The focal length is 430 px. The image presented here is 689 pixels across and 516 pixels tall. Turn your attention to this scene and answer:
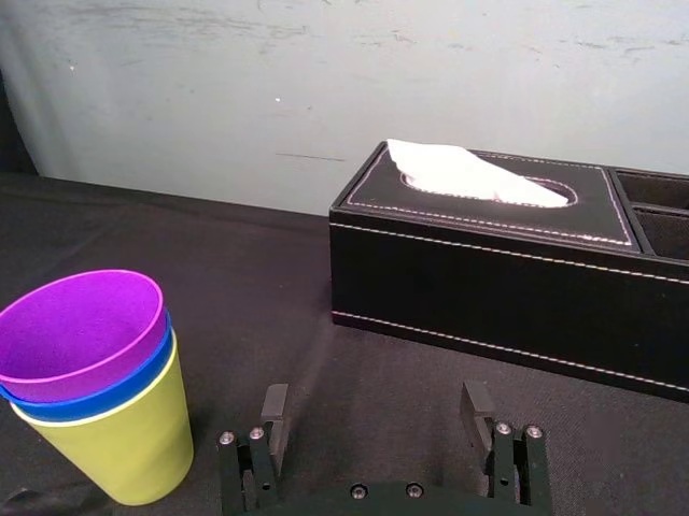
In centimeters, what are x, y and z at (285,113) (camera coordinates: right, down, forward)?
(-9.9, -24.0, 66.8)

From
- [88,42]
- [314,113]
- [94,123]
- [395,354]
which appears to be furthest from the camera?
[94,123]

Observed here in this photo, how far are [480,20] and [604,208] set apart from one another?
1.230 feet

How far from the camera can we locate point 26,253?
392mm

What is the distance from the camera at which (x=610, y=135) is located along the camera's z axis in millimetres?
544

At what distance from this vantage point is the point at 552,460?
0.739 feet

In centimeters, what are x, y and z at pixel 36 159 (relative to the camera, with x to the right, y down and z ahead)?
(-67.5, -22.8, 90.6)

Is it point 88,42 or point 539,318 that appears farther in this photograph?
point 88,42

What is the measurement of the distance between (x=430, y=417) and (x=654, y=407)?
0.135m

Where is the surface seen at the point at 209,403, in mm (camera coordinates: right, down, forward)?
(-85, 85, 258)

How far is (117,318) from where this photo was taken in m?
0.200

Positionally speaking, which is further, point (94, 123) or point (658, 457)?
point (94, 123)

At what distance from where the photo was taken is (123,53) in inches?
27.49

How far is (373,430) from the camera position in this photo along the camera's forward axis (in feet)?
0.795

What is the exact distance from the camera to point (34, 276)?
0.363 metres

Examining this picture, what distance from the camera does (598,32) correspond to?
48.8 centimetres

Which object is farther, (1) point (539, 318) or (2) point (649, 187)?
(2) point (649, 187)

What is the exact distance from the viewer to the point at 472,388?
0.170 meters

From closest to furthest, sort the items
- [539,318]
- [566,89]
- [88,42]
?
[539,318], [566,89], [88,42]

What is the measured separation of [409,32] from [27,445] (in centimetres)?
57.6

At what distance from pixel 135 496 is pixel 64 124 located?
867 millimetres

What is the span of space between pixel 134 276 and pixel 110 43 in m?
0.698

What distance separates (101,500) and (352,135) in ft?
1.845
